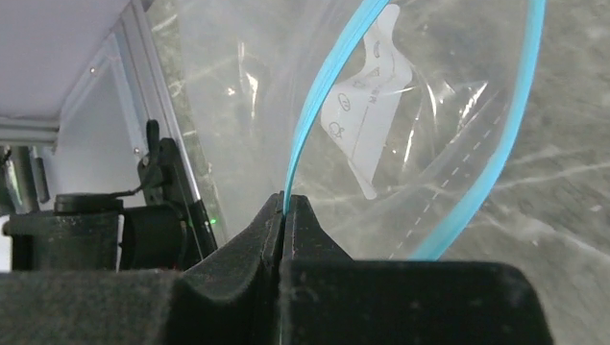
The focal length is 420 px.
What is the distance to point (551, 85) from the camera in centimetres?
22.7

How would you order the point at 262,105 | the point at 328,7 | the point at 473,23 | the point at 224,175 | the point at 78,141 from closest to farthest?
the point at 473,23 → the point at 328,7 → the point at 262,105 → the point at 224,175 → the point at 78,141

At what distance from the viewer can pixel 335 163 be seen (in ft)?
1.05

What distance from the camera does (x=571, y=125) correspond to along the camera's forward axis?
222 millimetres

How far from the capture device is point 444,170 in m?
0.27

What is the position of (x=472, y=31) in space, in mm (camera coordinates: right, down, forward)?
(104, -88, 254)

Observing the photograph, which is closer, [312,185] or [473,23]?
[473,23]

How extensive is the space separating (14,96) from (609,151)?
681 millimetres

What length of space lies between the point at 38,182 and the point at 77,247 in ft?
1.41

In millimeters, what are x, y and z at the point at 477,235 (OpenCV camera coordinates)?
(105, 38, 253)

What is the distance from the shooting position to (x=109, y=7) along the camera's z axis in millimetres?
503

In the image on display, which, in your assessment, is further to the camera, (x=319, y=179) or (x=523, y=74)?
(x=319, y=179)

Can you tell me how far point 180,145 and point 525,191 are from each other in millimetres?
335

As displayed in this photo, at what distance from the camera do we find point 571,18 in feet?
0.72

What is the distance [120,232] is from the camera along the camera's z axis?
360 mm

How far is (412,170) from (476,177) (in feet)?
0.14

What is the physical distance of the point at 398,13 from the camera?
28.5cm

